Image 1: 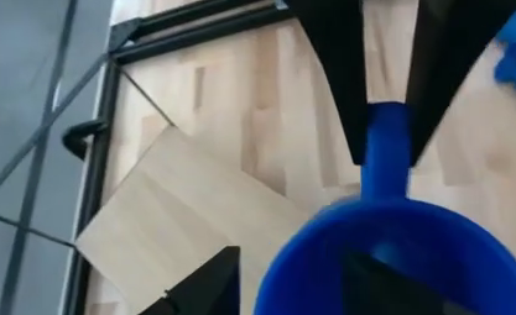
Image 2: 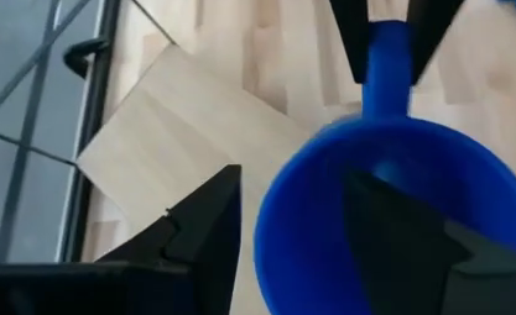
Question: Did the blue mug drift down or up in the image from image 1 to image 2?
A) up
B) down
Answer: A

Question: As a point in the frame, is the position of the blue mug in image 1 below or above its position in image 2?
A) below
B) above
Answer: A

